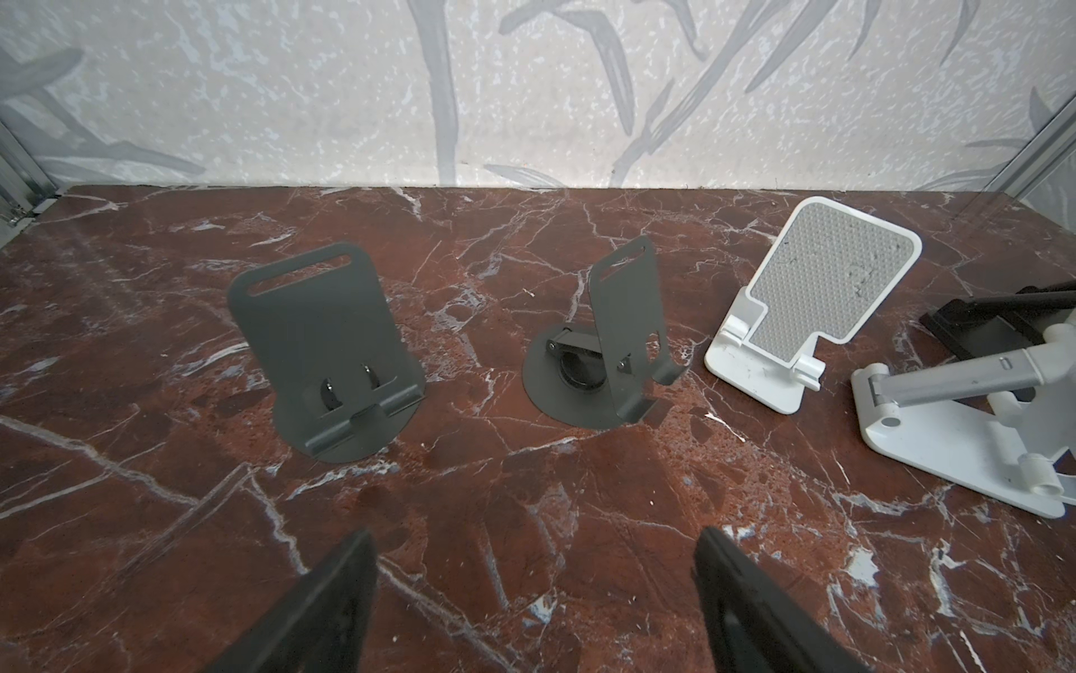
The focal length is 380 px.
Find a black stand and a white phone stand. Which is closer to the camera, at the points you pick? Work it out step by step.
Black stand: pixel (345, 374), depth ≈ 18.6 cm
White phone stand: pixel (838, 258), depth ≈ 22.3 cm
Comparison: 18.6 < 22.3
Answer: black stand
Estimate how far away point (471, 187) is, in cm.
40.2
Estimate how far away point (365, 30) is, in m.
0.331
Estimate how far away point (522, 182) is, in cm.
44.9
